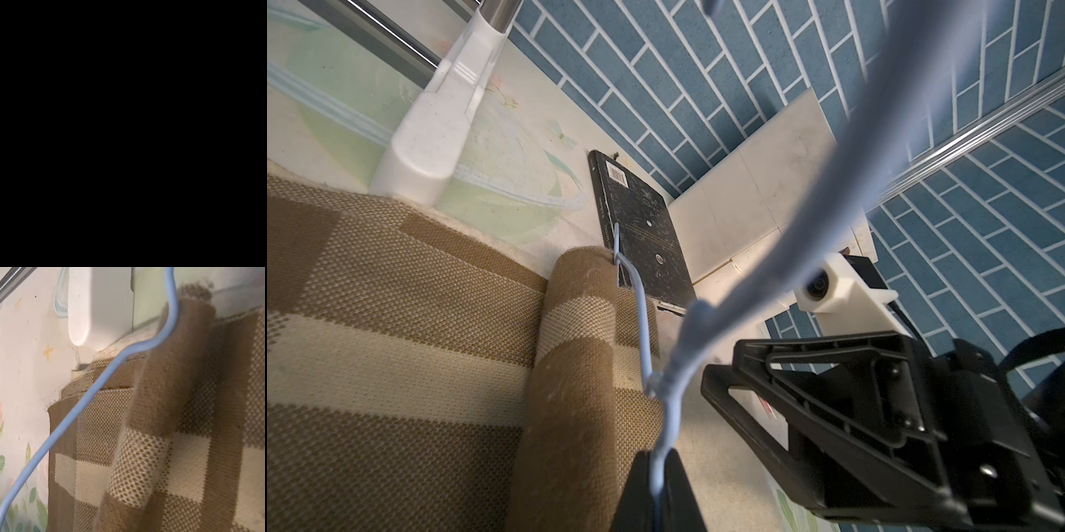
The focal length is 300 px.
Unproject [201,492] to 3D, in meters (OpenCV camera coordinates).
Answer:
(0.031, 0.042, 0.153)

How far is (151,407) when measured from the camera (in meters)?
0.134

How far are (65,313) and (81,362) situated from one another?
6.6 centimetres

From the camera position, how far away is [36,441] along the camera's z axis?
1.223 feet

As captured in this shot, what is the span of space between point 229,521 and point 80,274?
0.189 metres

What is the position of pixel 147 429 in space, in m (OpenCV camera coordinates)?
(0.005, 0.013, 0.135)

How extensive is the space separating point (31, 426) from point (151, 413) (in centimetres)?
29.0

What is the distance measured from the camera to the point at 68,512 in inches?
10.10

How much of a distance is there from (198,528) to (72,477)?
0.436 ft

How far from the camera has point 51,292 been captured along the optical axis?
37.0 centimetres

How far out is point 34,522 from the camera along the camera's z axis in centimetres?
36.5

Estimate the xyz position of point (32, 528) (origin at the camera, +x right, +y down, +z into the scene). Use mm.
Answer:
(-129, 159, 366)

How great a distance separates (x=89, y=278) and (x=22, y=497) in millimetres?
293

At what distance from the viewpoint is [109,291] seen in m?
0.245

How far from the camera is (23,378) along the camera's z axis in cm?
41.7

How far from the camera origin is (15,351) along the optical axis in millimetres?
444

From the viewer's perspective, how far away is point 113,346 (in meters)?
0.249
